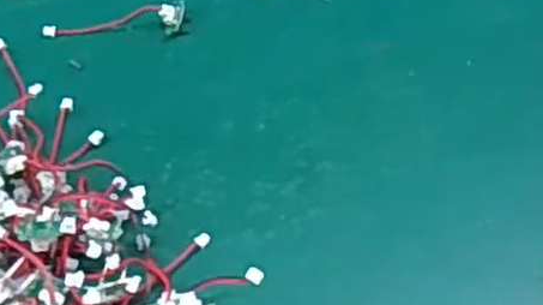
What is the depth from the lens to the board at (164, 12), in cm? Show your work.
Opposite edges: (41, 33), (185, 16)
Actual size parallel to the image plane ≈ 6.4 cm
Size in pixels = √((185 - 41)² + (33 - 16)²) = 145 px
Focal length ≈ 820 px
Depth = focal length × actual size / size in pixels = 820 × 6.4 / 145 = 36.2 cm
